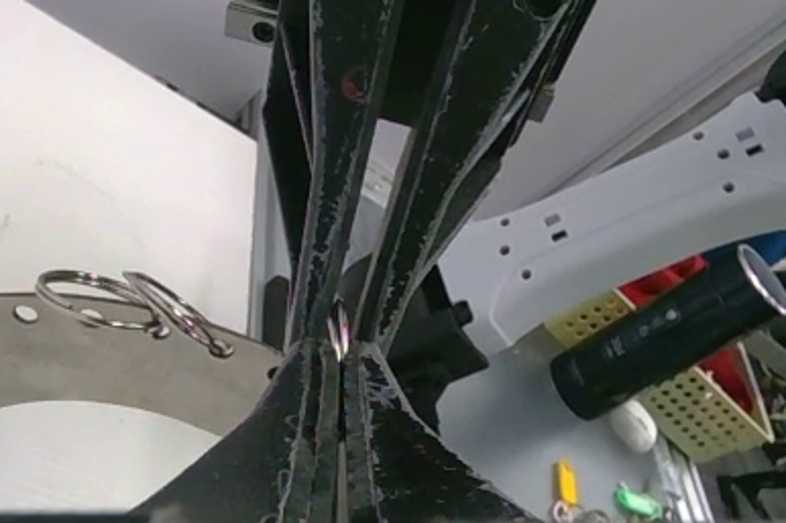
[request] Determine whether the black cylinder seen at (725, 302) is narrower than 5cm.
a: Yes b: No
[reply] b
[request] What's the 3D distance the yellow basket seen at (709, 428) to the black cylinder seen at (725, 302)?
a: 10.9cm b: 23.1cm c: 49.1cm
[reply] b
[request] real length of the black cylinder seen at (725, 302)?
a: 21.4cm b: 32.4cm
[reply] a
